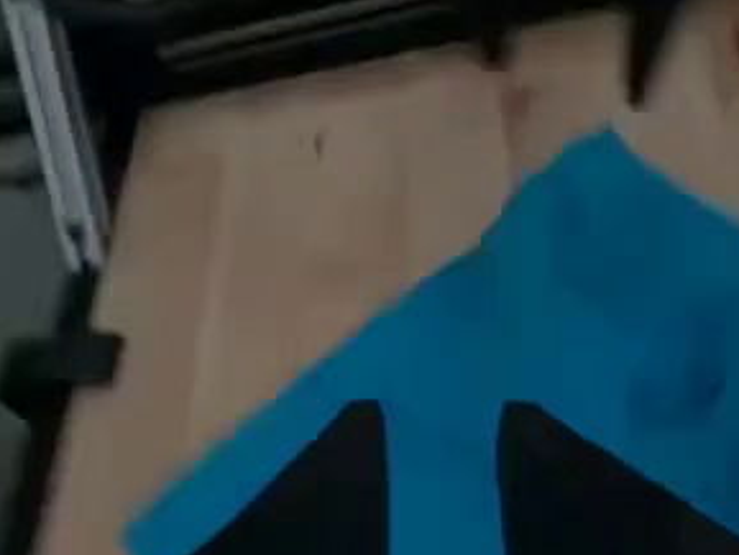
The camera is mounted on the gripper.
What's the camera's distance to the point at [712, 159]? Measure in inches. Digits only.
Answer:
13
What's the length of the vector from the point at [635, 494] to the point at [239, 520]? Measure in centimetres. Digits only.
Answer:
4
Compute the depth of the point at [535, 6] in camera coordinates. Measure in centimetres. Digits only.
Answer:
42
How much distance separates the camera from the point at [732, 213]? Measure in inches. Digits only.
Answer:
13
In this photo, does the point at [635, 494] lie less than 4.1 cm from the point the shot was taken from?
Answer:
No
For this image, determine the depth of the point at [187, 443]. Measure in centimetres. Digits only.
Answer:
33
